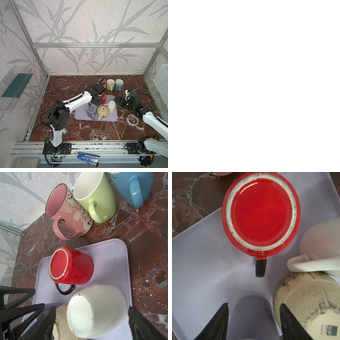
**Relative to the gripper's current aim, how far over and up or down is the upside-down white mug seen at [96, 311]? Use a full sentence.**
Pointing the fingers straight at the upside-down white mug seen at [96, 311] calls for a shift of 9 mm to the right and 29 mm down.

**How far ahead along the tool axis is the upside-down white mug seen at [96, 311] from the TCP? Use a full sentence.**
Along the tool axis, the upside-down white mug seen at [96, 311] sits beyond the tool tip by 19 mm.

